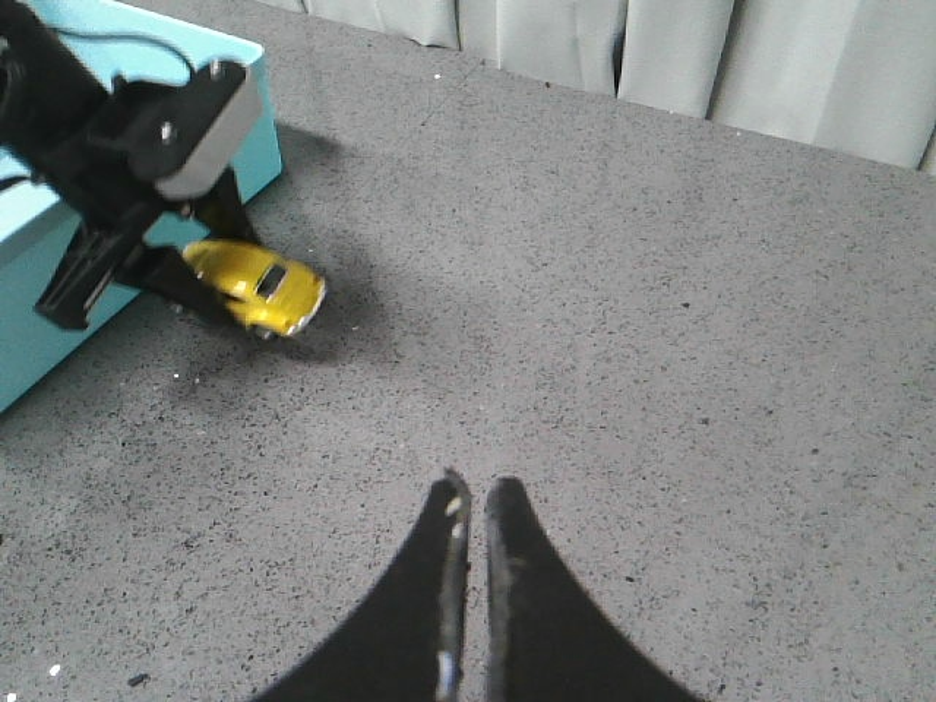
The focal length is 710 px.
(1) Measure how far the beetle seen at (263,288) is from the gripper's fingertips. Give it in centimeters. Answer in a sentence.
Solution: Measured at the fingertips, my distance to the beetle seen at (263,288) is 32.6 centimeters.
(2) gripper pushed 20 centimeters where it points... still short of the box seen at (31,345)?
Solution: yes
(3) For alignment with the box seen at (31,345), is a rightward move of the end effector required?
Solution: no
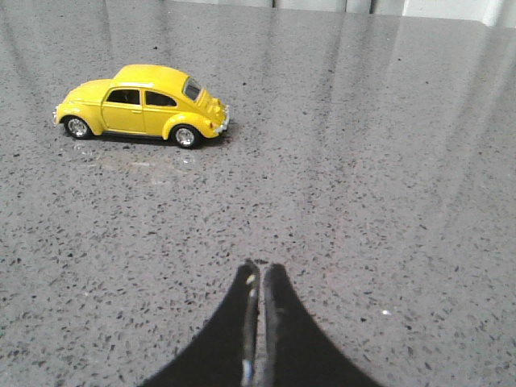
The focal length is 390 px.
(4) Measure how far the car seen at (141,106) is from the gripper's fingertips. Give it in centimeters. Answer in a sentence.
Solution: Measured at the fingertips, my distance to the car seen at (141,106) is 17.2 centimeters.
